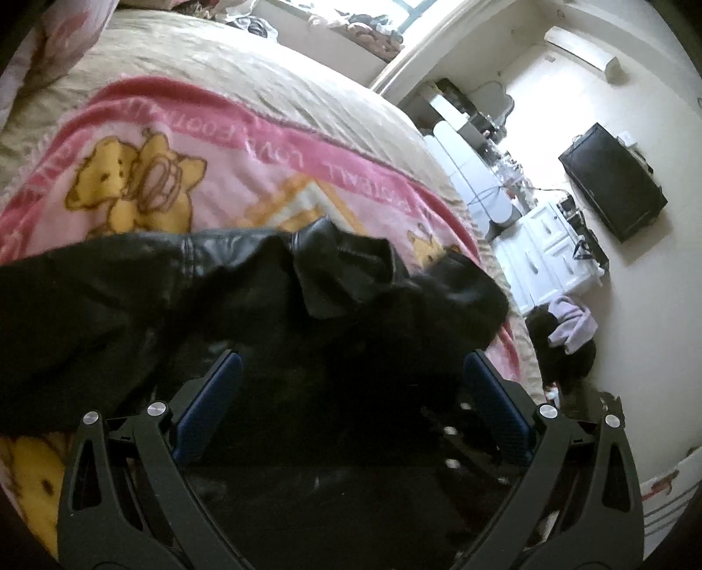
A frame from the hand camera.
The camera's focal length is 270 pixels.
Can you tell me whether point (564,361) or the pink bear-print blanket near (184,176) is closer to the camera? the pink bear-print blanket near (184,176)
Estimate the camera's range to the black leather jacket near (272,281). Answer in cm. 28.3 cm
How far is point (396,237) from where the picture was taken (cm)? 50.4 cm
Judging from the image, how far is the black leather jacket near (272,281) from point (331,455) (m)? 0.191 m
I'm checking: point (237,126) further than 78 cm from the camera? no
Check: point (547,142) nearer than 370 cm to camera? yes
